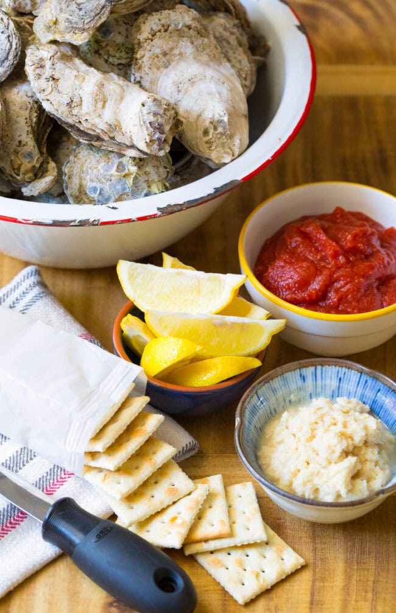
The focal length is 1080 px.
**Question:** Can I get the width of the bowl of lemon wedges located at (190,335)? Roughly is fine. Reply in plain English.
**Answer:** I'd put it at 92 millimeters.

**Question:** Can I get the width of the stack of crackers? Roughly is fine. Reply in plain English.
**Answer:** I'd put it at 51 millimeters.

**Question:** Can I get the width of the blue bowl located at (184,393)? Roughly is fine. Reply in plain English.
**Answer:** I'd put it at 79 millimeters.

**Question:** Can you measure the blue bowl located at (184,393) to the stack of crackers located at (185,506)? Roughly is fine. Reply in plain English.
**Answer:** They're about 69 millimeters apart.

